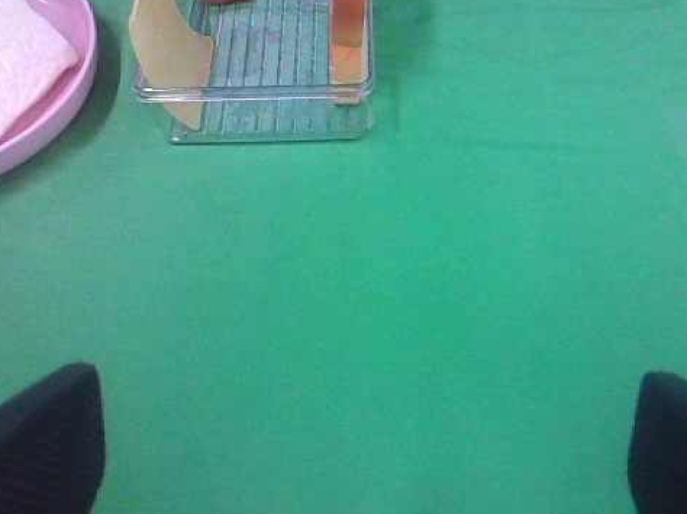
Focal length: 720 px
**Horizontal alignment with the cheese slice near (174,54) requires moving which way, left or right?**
It's left for the cheese slice near (174,54).

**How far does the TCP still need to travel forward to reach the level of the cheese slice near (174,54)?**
About 33.8 cm along the axis.

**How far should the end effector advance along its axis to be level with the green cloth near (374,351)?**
20.7 cm in the pointing direction.

